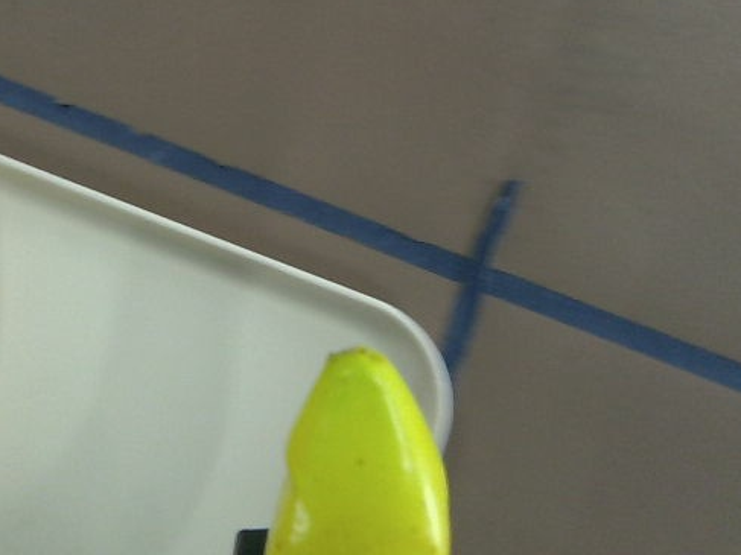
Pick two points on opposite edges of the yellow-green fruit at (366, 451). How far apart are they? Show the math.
True span ≈ 3.1 cm
Edges: (288, 451), (438, 451)
Apparent span = 438 - 288 = 150 px
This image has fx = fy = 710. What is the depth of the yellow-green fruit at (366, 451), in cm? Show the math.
Distance = focal length · true span / apparent span = 710 · 3.1 / 150 = 14.7 cm
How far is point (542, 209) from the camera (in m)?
0.25
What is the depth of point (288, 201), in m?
0.26
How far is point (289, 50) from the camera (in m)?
0.26
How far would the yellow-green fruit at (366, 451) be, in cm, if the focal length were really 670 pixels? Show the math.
Distance = focal length · true span / apparent span = 670 · 3.1 / 150 = 13.8 cm
